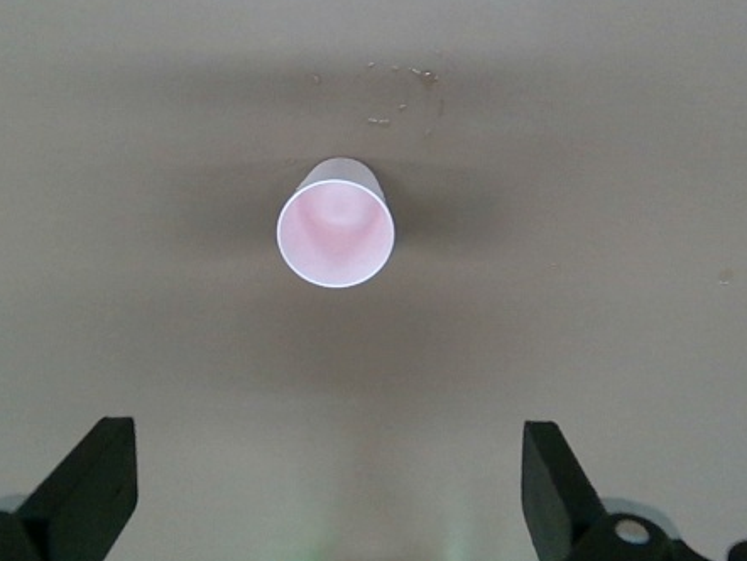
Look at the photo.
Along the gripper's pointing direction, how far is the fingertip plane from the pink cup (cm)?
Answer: 34.2
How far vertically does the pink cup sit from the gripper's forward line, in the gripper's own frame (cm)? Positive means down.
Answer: -0.2
